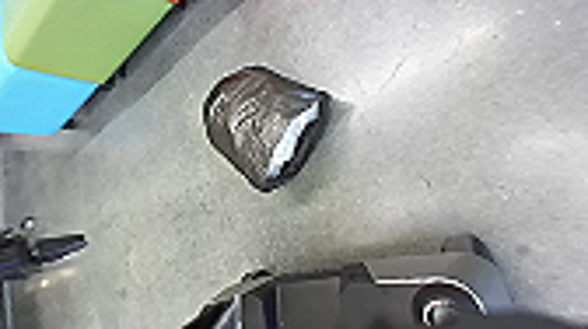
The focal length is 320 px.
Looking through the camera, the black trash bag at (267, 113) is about 79 centimeters away.
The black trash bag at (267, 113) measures 30 centimeters across.
